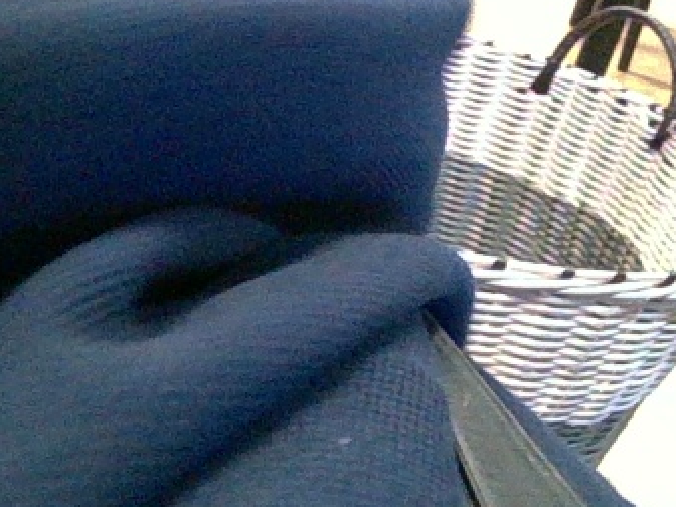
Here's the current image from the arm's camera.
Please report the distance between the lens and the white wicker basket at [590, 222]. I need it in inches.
About 28.8 inches
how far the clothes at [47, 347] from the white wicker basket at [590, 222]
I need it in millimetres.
About 710 millimetres
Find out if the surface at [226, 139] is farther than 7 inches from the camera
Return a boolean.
False
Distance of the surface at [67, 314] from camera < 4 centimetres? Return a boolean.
False
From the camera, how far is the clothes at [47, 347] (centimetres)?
About 6.7 centimetres
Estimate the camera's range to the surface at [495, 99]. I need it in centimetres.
About 76.5 centimetres
